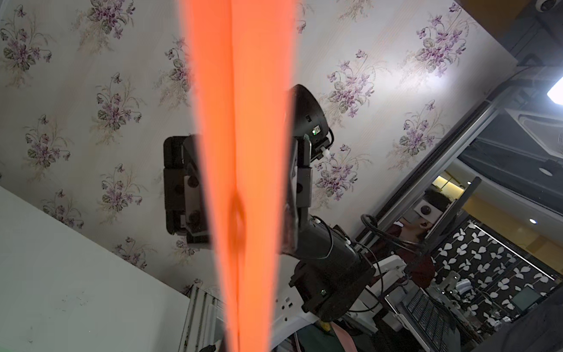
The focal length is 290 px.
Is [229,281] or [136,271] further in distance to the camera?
[136,271]

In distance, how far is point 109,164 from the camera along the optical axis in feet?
2.33

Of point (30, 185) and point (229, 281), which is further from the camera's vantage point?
point (30, 185)

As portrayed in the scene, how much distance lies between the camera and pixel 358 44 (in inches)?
27.54

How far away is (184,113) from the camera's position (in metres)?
0.70

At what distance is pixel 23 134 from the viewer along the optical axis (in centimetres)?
65.5

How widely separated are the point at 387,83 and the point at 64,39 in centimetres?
76.1

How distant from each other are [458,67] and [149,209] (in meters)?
0.83

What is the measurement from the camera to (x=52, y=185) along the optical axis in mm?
704

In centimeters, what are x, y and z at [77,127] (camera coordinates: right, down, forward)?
(-51.6, -11.6, 67.0)

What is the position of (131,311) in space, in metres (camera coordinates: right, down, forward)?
(-0.352, 0.296, 0.635)

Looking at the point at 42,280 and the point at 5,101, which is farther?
the point at 5,101

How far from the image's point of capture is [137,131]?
697 millimetres

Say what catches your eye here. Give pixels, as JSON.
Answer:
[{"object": "paper", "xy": [250, 101]}]

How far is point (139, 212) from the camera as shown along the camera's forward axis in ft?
2.50

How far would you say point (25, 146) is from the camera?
2.179 feet

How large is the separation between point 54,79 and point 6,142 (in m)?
0.21

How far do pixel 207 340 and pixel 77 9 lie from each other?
80.3cm
